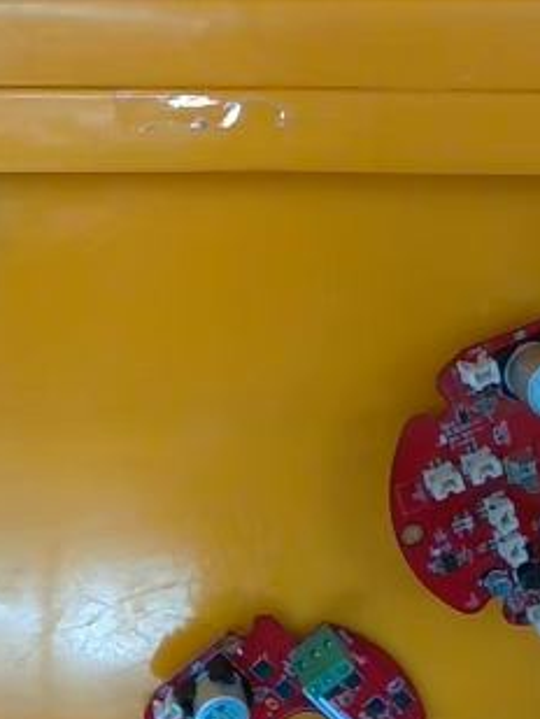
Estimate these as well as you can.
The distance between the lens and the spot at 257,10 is 0.157 m.
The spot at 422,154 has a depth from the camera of 0.168 m.
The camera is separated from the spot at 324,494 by 0.268 m.
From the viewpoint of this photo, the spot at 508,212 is 0.239 m away.
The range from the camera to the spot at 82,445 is 0.259 m.
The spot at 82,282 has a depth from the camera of 0.241 m.
